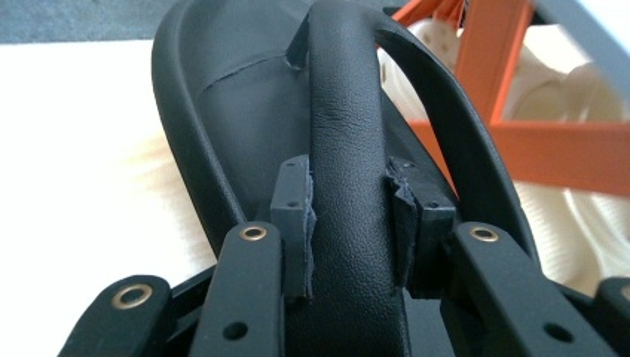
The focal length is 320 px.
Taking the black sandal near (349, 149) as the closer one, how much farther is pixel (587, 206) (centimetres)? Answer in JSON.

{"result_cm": 15}

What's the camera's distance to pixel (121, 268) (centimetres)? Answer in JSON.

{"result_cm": 19}

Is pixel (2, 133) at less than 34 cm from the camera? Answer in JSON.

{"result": true}

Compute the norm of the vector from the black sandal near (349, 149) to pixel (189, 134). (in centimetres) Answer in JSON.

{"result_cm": 5}

